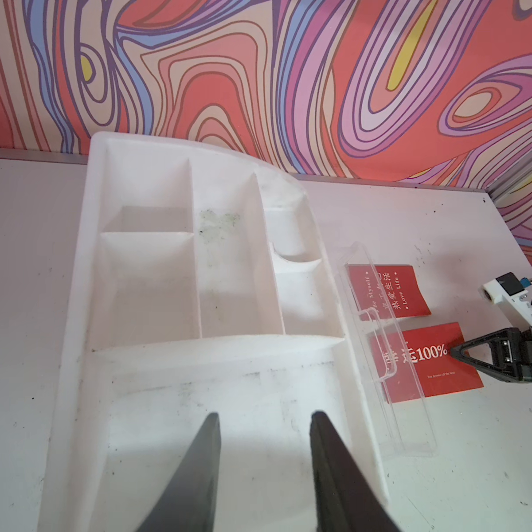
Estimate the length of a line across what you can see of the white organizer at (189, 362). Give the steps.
True size: about 17.8 cm
Opposite edges: (65, 331), (356, 360)
Size in pixels = sqrt((356 - 65)^2 + (360 - 331)^2) = 292 px
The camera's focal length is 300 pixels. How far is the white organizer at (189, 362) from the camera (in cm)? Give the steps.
Distance from the camera = focal length * true size / size in pixels = 300 * 17.8 / 292 = 18.3 cm
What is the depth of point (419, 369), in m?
0.47
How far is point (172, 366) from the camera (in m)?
0.19
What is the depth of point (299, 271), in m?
0.25
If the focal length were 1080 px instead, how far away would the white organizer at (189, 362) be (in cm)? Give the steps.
Distance from the camera = focal length * true size / size in pixels = 1080 * 17.8 / 292 = 65.8 cm
